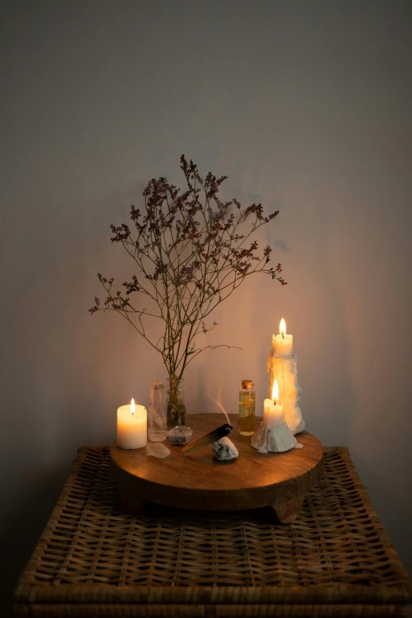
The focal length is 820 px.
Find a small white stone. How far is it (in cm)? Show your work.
Position in the image: (274, 439)
Endpoints: (252, 439), (302, 445)
Apparent size = √((302 - 252)² + (445 - 439)²) = 50 px
Physical size ≈ 7.0 cm
Distance from the camera = focal length × physical size / apparent size = 820 × 7.0 / 50 = 114.8 cm
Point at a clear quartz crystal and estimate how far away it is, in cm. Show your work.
Position in the image: (157, 412)
Endpoints: (157, 441), (158, 378)
Apparent size = √((158 - 157)² + (441 - 378)²) = 63 px
Physical size ≈ 9.2 cm
Distance from the camera = focal length × physical size / apparent size = 820 × 9.2 / 63 = 119.7 cm
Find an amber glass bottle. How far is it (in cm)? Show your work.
Position in the image: (247, 408)
Endpoints: (247, 380), (247, 435)
Apparent size = 435 - 380 = 55 px
Physical size ≈ 8.0 cm
Distance from the camera = focal length × physical size / apparent size = 820 × 8.0 / 55 = 119.3 cm
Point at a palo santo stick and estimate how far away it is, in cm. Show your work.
Position in the image: (207, 439)
Endpoints: (183, 452), (231, 426)
Apparent size = √((231 - 183)² + (452 - 426)²) = 55 px
Physical size ≈ 7.4 cm
Distance from the camera = focal length × physical size / apparent size = 820 × 7.4 / 55 = 110.3 cm
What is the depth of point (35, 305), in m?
1.285
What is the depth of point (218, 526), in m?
1.072
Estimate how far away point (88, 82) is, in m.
1.251
